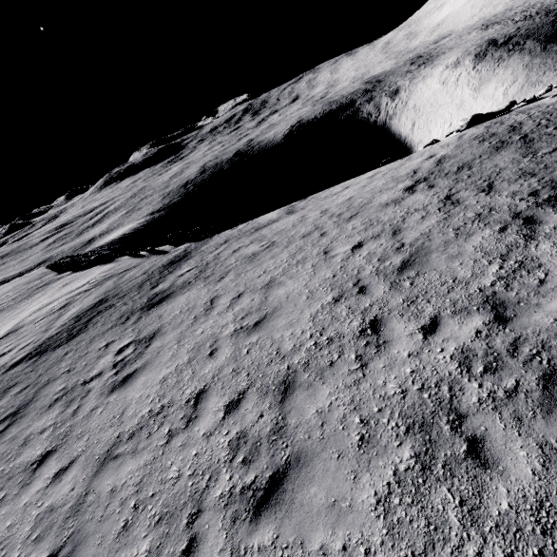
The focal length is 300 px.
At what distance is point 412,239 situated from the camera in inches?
332

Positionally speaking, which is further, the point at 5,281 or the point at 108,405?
the point at 5,281

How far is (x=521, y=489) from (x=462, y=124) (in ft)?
59.6

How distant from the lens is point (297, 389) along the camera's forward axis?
578 cm

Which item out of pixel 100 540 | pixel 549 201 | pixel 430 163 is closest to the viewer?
pixel 100 540

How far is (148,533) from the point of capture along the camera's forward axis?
4.63 m

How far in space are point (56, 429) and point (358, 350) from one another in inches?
314

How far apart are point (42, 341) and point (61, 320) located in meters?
1.60

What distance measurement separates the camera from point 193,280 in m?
12.4

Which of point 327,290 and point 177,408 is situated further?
point 327,290

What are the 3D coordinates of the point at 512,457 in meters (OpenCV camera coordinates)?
(2.83, 2.17, 3.63)

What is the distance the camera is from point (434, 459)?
3.94 meters

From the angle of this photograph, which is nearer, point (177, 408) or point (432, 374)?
point (432, 374)

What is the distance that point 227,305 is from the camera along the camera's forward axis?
957 cm

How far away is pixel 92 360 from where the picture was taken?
10189 mm

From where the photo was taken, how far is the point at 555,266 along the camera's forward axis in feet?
18.7

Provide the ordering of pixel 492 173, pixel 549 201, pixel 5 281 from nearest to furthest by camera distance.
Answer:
pixel 549 201 → pixel 492 173 → pixel 5 281

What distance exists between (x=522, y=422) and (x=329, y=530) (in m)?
2.83

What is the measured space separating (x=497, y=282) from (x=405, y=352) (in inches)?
94.3

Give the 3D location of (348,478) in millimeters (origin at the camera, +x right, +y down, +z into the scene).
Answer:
(967, 2774, 4157)

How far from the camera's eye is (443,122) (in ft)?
215

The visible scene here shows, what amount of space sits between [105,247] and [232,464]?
58339mm

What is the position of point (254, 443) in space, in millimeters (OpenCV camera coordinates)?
(-418, 2848, 5187)
